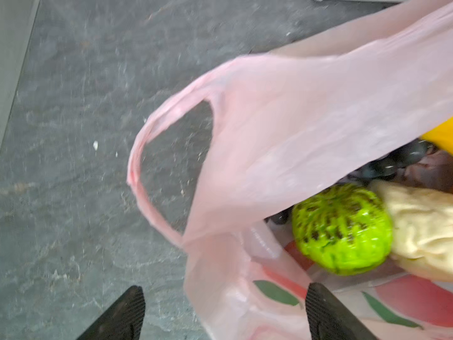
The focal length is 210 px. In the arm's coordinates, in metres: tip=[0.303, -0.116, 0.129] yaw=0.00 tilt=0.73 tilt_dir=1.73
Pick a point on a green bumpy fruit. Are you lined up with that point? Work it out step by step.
Green bumpy fruit: pixel (342, 222)
Where the gripper would land if lowered straight down: (241, 266)
Gap right in the picture ~ 0.075 m
Gap up in the picture ~ 0.036 m
Picture right, in the arm's axes = (cos(yaw), sin(yaw)) = (cos(0.00), sin(0.00)) = (1.000, 0.000)
Picture up, in the arm's axes = (-sin(yaw), cos(yaw)) = (0.000, 1.000)
Move = gap right * picture right + gap up * picture up = 0.075 * (1.000, 0.000) + 0.036 * (0.000, 1.000) = (0.075, 0.036) m
Goal = tip + move = (0.303, -0.116) + (0.075, 0.036) = (0.378, -0.080) m
Distance to move = sqrt(0.075**2 + 0.036**2) = 0.083 m
Lined up (within 0.02 m)? 0.083 >= 0.02, so no
